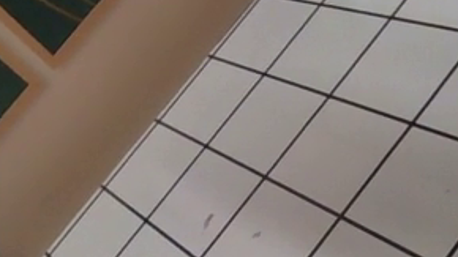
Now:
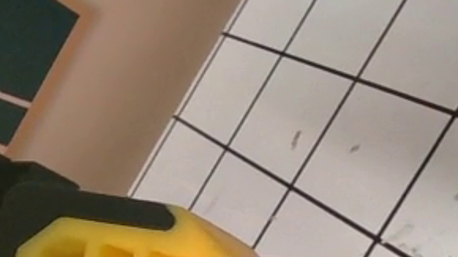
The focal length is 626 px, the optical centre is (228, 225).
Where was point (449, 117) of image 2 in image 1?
[335, 218]
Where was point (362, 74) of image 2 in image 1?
[270, 174]
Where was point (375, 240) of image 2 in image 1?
out of view
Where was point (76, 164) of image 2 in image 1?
[2, 217]
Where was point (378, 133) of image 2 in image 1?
[277, 224]
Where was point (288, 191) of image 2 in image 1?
out of view
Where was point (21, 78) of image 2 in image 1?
out of view
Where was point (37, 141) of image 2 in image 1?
out of view
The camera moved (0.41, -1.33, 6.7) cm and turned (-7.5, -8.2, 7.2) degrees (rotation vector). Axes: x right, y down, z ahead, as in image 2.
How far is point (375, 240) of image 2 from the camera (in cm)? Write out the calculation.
Match in image 1: out of view, so can't triangulate
Depth by eye ≈ 43.2 cm
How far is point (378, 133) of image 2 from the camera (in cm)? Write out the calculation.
Match in image 1: (277, 224)
Lens distortion: small
With the camera's turn undone = (277, 224) rotated by (7.5, 8.2, -7.2) degrees = (364, 129)
Parallax in x = 364 - 378 = -14 px
Pixels from centre = 364 - 228 = 136 px
Depth = (focal length × move right - pixels from centre × move ahead) / parallax = (626 × 0.41 - 136 × 6.7) / (-14) = (256.66 - 911.2) / (-14) = -654.54 / (-14) = 46.8 cm
